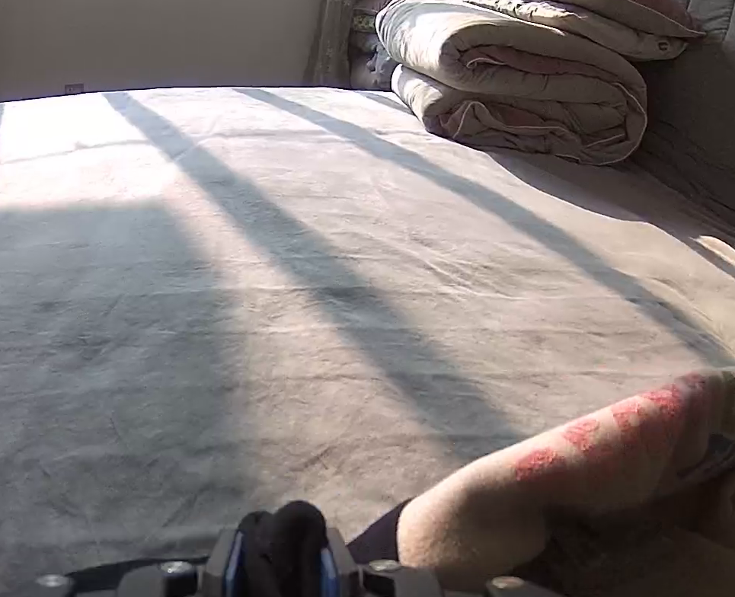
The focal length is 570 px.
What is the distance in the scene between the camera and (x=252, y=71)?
229.5 centimetres

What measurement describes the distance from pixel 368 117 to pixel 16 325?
3.044 ft

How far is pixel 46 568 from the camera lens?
203 millimetres

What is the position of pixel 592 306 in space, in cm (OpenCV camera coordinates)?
(22.1, 0.0, 53.0)

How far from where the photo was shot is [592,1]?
0.99m

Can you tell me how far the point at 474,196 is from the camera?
0.77 meters

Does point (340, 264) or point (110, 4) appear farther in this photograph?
point (110, 4)

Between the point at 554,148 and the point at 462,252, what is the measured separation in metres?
0.65

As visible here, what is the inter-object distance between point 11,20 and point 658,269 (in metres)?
2.43

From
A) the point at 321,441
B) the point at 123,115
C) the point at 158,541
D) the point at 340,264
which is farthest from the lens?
the point at 123,115

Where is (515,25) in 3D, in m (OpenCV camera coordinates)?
(0.300, -0.538, 0.997)

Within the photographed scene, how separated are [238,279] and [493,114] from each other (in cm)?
78.6

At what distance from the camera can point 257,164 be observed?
0.77 metres

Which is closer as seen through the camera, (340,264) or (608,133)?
(340,264)

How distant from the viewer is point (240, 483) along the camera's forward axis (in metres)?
0.27

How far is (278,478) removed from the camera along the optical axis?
280mm

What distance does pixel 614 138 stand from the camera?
1.11 metres

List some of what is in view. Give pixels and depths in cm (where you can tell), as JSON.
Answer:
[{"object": "beige garment", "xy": [626, 472]}, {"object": "wide bed", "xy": [131, 291], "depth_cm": 42.5}]
